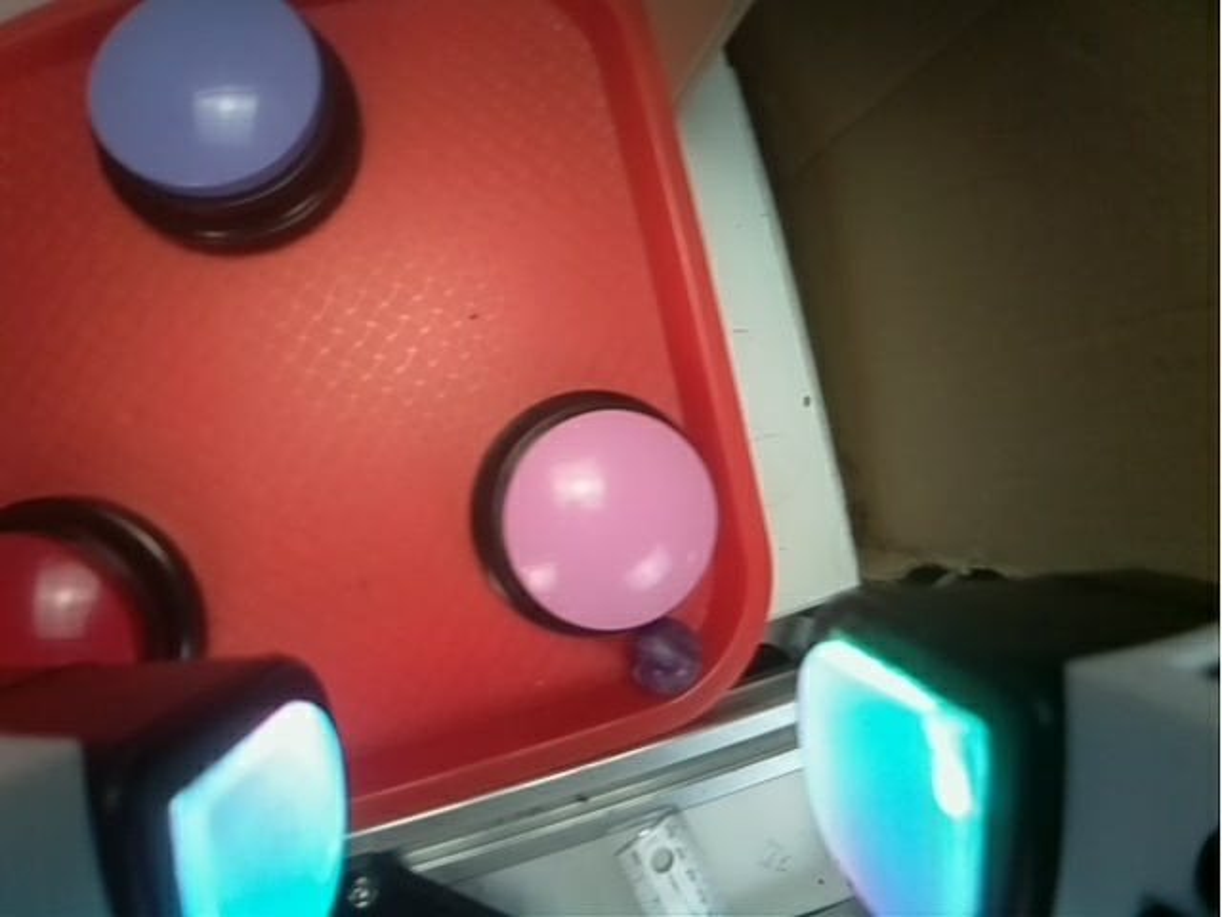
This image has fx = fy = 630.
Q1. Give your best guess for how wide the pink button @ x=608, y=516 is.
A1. 0.071 m

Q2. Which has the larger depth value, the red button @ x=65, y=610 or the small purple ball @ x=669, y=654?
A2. The small purple ball

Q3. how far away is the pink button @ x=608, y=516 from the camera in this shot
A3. 0.200 m

